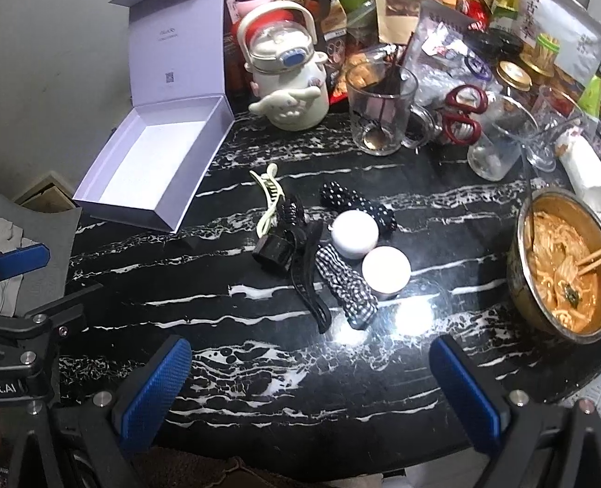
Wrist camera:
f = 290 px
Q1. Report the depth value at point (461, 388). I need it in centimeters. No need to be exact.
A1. About 8 centimeters from the camera.

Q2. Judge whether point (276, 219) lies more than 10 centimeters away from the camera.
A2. Yep.

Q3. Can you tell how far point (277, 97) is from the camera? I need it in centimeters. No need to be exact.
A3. I'd estimate 33 centimeters.

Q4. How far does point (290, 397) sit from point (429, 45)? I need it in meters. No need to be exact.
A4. My estimate is 0.45 meters.

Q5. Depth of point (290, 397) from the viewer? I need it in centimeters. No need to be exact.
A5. Point (290, 397) sits about 26 centimeters away.

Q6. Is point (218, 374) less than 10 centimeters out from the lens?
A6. Nope.

